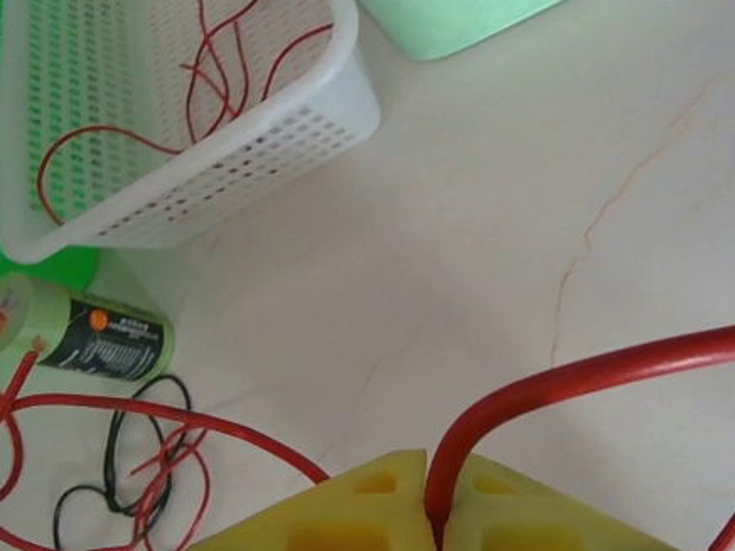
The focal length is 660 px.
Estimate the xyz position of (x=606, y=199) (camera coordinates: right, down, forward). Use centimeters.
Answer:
(12.7, -4.0, 34.1)

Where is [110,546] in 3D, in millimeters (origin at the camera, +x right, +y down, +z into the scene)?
(-164, 174, 446)

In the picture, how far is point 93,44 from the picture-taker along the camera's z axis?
1.802 feet

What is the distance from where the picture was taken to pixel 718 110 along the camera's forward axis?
32.2 cm

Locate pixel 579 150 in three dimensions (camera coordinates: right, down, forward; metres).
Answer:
(0.117, -0.069, 0.356)

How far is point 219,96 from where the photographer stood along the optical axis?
1.600 feet

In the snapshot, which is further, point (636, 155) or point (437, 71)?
point (437, 71)

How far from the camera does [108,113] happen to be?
52.5cm

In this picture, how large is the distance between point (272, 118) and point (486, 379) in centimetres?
17.4

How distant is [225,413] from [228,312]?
0.219 feet

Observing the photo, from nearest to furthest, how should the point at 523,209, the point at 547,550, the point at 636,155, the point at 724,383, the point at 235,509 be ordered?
1. the point at 547,550
2. the point at 724,383
3. the point at 636,155
4. the point at 523,209
5. the point at 235,509

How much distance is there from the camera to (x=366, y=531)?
0.241 ft

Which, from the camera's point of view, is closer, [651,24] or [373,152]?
[651,24]

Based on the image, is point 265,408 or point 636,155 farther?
point 265,408

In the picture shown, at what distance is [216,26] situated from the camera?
1.768 ft

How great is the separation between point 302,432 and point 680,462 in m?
0.208

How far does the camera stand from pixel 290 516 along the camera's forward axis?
0.246 feet

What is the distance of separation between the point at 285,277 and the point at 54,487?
227 millimetres

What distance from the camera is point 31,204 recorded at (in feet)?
1.440

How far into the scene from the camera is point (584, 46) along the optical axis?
0.373 m

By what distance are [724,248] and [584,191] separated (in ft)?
0.255

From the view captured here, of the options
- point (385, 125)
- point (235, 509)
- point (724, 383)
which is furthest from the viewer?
point (385, 125)

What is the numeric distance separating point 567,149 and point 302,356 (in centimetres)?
19.9
